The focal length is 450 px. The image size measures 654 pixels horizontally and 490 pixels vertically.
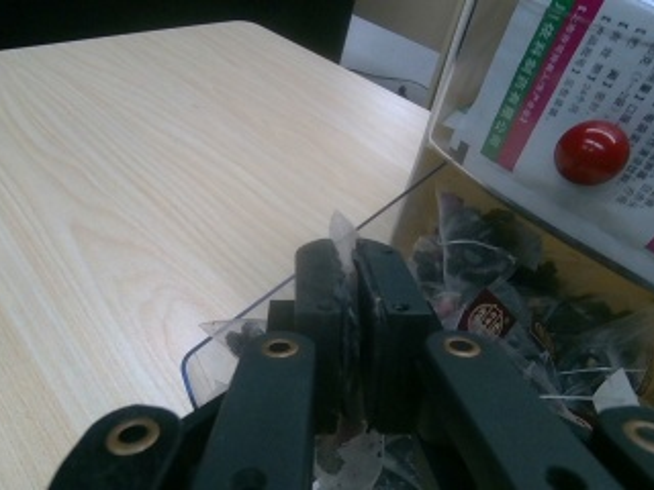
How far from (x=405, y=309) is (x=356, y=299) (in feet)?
0.04

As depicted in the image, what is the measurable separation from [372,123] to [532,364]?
299mm

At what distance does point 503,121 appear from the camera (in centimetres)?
14.9

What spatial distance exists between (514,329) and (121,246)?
8.29 inches

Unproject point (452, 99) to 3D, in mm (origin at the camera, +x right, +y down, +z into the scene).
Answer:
(45, -53, 163)

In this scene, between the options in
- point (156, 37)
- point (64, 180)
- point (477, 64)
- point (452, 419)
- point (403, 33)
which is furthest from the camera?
point (403, 33)

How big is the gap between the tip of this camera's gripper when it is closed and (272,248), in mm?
165

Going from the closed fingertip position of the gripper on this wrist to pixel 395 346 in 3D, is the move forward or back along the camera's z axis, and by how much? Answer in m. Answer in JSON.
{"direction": "back", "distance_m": 0.035}

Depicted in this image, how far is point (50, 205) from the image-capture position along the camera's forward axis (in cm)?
26.8

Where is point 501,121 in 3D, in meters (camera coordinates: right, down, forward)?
(0.057, -0.041, 0.149)

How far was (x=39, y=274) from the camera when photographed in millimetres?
229

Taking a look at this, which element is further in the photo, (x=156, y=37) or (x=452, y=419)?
(x=156, y=37)

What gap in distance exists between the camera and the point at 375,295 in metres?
0.08

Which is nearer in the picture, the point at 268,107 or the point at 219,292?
the point at 219,292

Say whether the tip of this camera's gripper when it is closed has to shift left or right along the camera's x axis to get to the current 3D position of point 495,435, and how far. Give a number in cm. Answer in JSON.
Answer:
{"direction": "right", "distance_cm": 1.7}

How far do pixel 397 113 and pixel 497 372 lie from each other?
0.41 metres

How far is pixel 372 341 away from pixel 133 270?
20.0cm

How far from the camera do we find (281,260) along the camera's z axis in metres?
0.27

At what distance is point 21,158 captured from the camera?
296 mm

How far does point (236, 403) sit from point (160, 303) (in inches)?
7.43

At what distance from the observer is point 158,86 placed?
1.322ft

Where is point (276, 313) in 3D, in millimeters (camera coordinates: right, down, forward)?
(-10, 13, 86)

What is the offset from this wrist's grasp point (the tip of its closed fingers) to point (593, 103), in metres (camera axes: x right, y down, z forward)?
(0.071, -0.046, 0.014)

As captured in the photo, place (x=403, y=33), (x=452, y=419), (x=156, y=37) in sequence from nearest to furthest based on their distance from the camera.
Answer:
(x=452, y=419) → (x=156, y=37) → (x=403, y=33)

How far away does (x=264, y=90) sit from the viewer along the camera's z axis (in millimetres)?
432

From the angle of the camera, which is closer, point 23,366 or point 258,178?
point 23,366

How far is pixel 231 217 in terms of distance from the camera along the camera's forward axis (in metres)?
0.29
